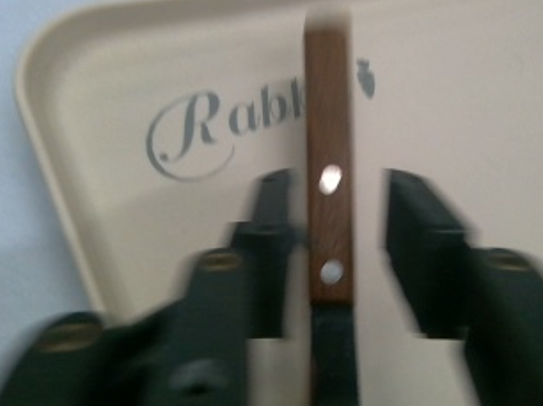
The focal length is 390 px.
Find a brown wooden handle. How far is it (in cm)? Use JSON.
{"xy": [329, 259], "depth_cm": 9.5}
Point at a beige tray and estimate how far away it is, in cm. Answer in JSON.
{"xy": [520, 103], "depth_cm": 19.0}
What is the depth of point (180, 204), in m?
0.12
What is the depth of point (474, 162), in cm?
16.7
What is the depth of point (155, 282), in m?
0.11
